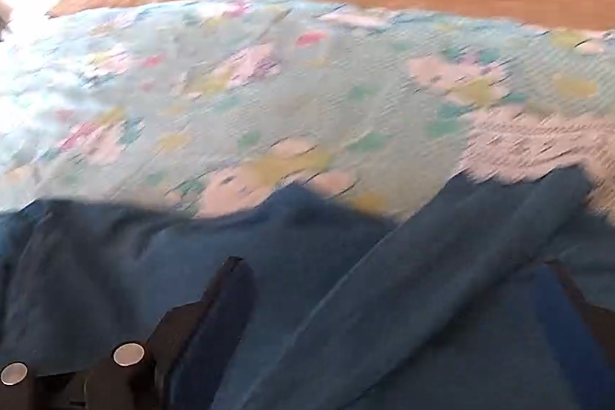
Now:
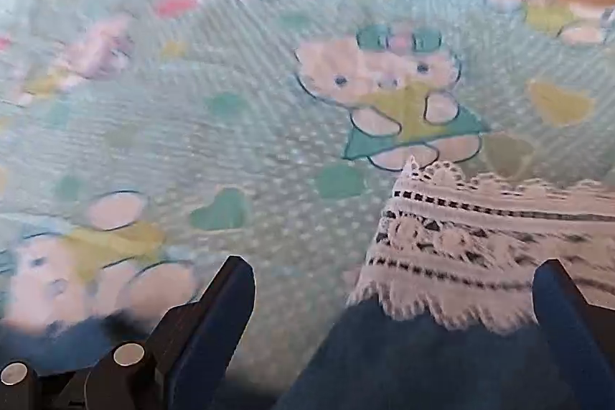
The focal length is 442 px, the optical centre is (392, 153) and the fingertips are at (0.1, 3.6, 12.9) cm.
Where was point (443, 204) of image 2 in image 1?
[503, 129]
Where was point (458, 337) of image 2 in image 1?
[509, 187]
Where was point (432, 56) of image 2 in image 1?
[491, 64]
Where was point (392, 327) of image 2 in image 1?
[473, 186]
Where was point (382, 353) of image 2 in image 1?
[467, 198]
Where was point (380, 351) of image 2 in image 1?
[466, 197]
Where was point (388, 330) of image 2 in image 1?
[470, 188]
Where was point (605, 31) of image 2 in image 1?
[606, 45]
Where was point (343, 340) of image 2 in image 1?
[444, 196]
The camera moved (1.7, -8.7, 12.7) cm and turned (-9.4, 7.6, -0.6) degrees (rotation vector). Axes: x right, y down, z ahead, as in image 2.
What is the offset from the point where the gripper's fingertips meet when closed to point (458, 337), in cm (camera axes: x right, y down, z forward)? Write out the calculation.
In image 1: (509, 187)
Lens distortion: noticeable, but triangulation still works here
With the camera's turn undone = (509, 187) rotated by (9.4, -7.6, 0.6) degrees = (448, 115)
Parallax in y = 115 − 337 = -222 px
Pixels from centre = 115 − 153 = -38 px
Depth = (focal length × move down − pixels from centre × move ahead) / parallax = (442 × (-8.7) − (-38) × 12.7) / (-222) = (-3845.4 − (-482.6)) / (-222) = -3362.8 / (-222) = 15.1 cm
Right of the camera ≈ 2.4 cm
Down from the camera ≈ 6.8 cm
Offset = (right, down, depth) − fingertips = (2.4, 6.8, 15.1) − (0.1, 3.6, 12.9) = (2.3, 3.2, 2.2) cm
Between the fingers? no
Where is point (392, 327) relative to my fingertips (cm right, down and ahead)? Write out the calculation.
In image 1: (473, 186)
Lens distortion: small
With the camera's turn undone = (473, 186) rotated by (9.4, -7.6, 0.6) degrees = (413, 114)
Parallax in y = 114 − 327 = -213 px
Pixels from centre = 114 − 153 = -39 px
Depth = (focal length × move down − pixels from centre × move ahead) / parallax = (442 × (-8.7) − (-39) × 12.7) / (-213) = (-3845.4 − (-495.3)) / (-213) = -3350.1 / (-213) = 15.7 cm
Right of the camera ≈ 0.0 cm
Down from the camera ≈ 6.6 cm
Offset = (right, down, depth) − fingertips = (0.0, 6.6, 15.7) − (0.1, 3.6, 12.9) = (-0.1, 3.0, 2.8) cm
Between the fingers? no
